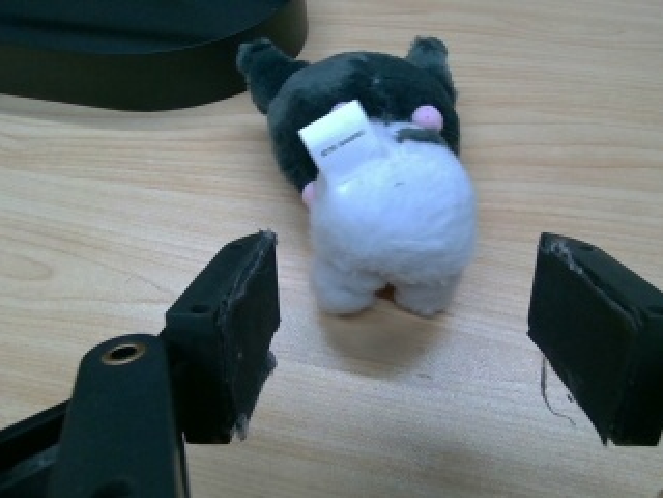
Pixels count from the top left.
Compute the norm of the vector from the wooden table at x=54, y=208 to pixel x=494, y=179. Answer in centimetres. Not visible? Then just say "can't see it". around 18.3cm
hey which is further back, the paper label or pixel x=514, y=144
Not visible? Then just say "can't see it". pixel x=514, y=144
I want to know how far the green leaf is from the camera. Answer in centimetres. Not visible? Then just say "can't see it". can't see it
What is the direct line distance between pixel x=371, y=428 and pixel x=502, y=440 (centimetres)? around 3.8cm
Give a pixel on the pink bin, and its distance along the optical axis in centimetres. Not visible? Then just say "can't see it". can't see it
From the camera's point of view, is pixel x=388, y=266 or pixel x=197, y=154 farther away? pixel x=197, y=154
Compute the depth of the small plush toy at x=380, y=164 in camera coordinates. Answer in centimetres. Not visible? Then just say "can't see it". around 11.9cm
